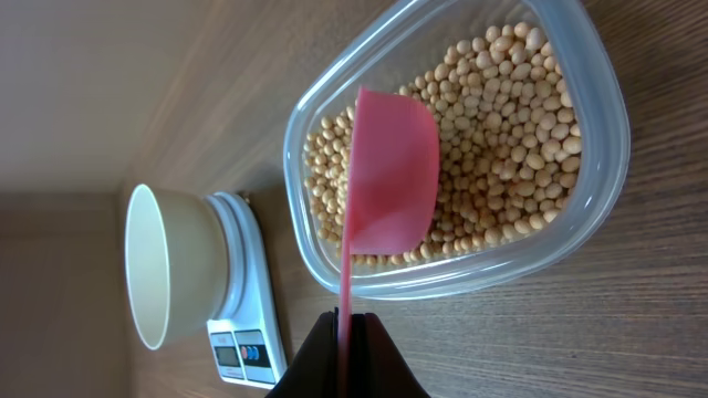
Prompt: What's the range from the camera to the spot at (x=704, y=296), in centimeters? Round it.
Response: Estimated at 14 centimeters.

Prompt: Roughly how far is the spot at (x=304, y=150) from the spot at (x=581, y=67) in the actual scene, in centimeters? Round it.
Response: Straight line: 14 centimeters.

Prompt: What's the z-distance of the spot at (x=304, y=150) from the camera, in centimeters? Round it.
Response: I'd estimate 21 centimeters.

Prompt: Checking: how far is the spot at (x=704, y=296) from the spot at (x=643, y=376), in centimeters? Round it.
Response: Approximately 4 centimeters.

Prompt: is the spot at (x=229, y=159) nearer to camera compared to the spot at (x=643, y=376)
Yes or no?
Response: no

